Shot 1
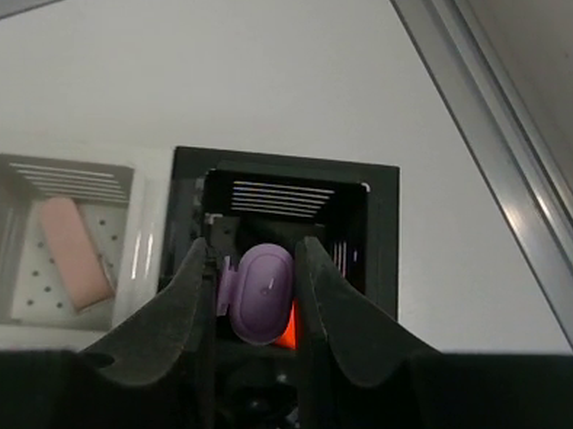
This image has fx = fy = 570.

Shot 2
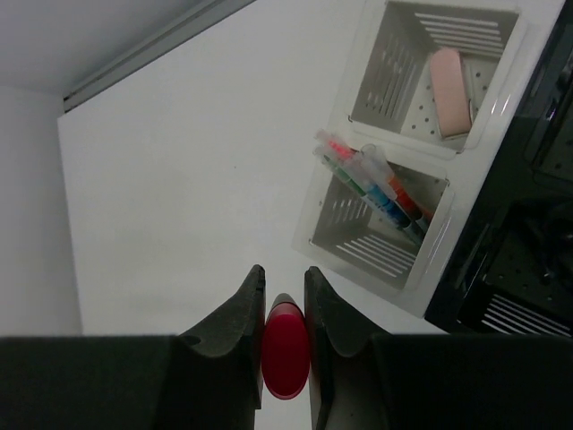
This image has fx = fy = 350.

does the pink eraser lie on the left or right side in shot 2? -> Right.
